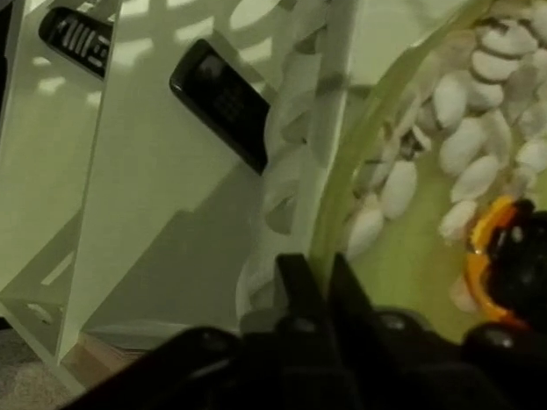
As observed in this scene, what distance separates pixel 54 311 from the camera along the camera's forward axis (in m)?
0.756

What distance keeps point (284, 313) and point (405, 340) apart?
0.031 metres

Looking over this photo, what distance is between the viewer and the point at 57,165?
822 millimetres

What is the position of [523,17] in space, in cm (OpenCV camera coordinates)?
(7.6, -5.7, 21.0)

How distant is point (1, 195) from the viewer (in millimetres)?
785

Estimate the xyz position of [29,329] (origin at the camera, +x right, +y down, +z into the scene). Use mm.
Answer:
(-247, 126, 625)

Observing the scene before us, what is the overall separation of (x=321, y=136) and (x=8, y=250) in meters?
0.661

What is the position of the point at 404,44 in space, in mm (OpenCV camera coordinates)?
(48, -60, 249)

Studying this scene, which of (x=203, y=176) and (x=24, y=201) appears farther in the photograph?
(x=24, y=201)

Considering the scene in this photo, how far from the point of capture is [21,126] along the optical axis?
79.5 centimetres

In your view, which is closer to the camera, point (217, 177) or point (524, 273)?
point (524, 273)

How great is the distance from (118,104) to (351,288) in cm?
42.6

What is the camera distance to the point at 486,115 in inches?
8.44

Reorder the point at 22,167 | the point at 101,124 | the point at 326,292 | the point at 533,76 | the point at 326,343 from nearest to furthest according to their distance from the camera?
the point at 326,343, the point at 326,292, the point at 533,76, the point at 101,124, the point at 22,167

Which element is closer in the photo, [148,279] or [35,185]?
[148,279]

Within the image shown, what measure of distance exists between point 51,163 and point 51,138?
3.3cm

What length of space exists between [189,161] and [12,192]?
1.134 feet

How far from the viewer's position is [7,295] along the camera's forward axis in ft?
2.583

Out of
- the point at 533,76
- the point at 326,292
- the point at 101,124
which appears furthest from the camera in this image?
the point at 101,124

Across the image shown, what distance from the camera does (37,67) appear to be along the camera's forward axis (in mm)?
802

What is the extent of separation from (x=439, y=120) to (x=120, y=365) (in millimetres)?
317

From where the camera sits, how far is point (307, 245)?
23.9 cm

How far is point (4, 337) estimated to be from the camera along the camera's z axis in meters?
1.265
